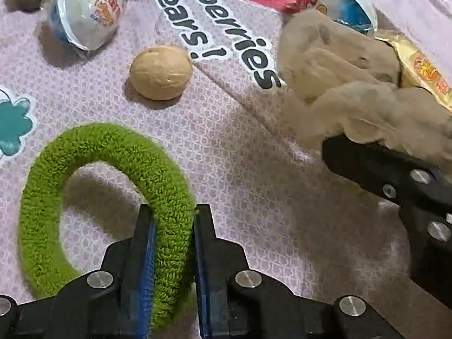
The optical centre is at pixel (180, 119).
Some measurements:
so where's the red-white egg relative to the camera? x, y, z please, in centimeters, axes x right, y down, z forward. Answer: (-5.2, -7.2, 18.1)
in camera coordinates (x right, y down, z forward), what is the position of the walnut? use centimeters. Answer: (-0.9, -2.9, 17.4)
